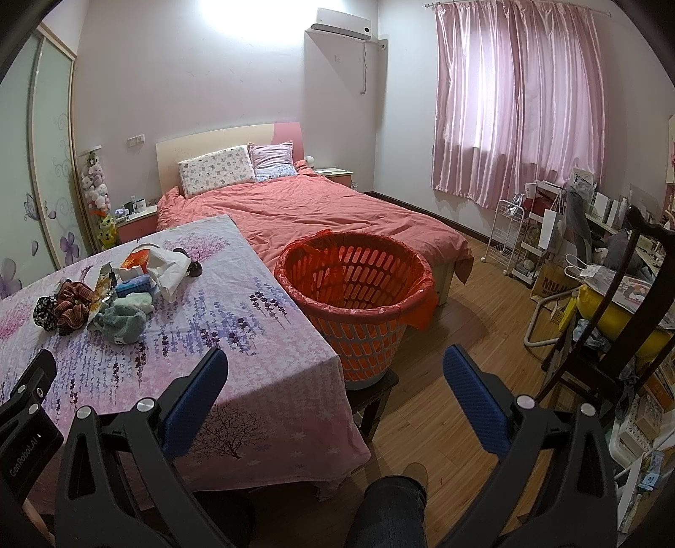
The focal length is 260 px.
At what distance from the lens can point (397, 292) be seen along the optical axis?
55.1cm

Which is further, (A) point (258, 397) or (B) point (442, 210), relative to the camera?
(B) point (442, 210)

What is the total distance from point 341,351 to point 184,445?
362mm

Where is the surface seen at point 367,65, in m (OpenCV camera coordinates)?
(0.364, -2.565, 2.403)

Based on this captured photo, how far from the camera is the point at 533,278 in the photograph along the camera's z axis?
1.548m

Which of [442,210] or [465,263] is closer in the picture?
[465,263]

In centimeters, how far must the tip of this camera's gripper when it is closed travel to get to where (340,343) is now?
27.7

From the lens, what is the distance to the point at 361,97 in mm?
2607

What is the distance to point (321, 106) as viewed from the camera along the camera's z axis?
7.924 ft

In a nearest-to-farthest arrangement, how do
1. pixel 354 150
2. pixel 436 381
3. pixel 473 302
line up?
pixel 436 381 → pixel 473 302 → pixel 354 150

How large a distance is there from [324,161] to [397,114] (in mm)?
1055

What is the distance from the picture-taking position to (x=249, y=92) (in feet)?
6.387

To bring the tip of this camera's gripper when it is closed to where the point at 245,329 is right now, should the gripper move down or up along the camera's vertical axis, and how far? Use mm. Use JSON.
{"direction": "down", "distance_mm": 30}

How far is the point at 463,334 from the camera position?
4.081ft

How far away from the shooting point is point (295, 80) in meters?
2.120

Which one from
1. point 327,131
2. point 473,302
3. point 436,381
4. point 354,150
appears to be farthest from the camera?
point 354,150

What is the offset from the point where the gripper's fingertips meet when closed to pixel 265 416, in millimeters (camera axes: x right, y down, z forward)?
(-78, 115, 112)

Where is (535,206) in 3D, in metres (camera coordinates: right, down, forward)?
(1.406, -0.484, 1.407)

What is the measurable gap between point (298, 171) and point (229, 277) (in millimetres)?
2217

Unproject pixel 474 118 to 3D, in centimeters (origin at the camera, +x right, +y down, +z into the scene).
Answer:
(126.7, -144.7, 184.5)

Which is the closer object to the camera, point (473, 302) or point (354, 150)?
point (473, 302)

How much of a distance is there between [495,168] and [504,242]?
0.672 m

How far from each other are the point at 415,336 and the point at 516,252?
1260 millimetres

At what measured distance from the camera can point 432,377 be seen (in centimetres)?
102.5

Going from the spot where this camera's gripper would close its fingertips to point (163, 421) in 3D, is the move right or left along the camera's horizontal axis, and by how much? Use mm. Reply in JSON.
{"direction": "left", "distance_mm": 54}

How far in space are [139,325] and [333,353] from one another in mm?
239

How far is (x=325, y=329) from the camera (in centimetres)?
38.0
